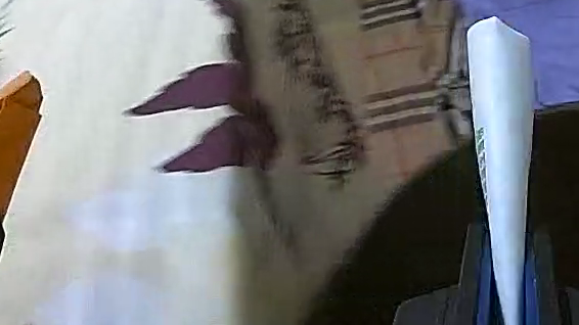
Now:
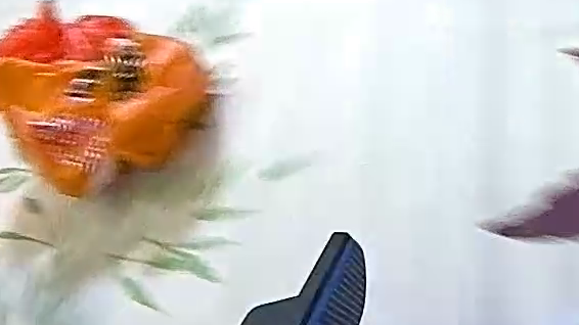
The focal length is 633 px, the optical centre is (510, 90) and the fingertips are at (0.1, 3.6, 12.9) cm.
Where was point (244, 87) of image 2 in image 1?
[6, 63]
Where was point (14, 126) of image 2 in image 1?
out of view
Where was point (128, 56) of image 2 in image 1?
out of view
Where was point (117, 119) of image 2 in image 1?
out of view
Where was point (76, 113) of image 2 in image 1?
out of view
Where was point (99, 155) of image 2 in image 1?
out of view
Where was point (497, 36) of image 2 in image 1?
out of view
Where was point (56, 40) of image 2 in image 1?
out of view
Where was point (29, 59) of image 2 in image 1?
out of view
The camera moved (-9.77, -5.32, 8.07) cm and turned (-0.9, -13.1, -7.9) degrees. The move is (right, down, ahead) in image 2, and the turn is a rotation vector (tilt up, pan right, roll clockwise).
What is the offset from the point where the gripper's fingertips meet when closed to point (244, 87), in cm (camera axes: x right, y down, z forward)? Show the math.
In image 1: (6, 63)
Lens distortion: too large to triangulate
Estimated depth ~ 24.4 cm
Right of the camera ~ -10.9 cm
Down from the camera ~ -0.1 cm
From the fingertips = (right, down, depth) - fingertips = (-10.9, -0.1, 24.4) - (0.1, 3.6, 12.9) = (-11.0, -3.7, 11.5) cm
Between the fingers? no
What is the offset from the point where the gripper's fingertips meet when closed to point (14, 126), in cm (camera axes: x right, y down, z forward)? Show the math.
In image 1: out of view, so can't triangulate
Estimated depth ~ 17.7 cm
Right of the camera ~ -18.0 cm
Down from the camera ~ 1.3 cm
From the fingertips = (right, down, depth) - fingertips = (-18.0, 1.3, 17.7) - (0.1, 3.6, 12.9) = (-18.1, -2.3, 4.8) cm
Between the fingers? no
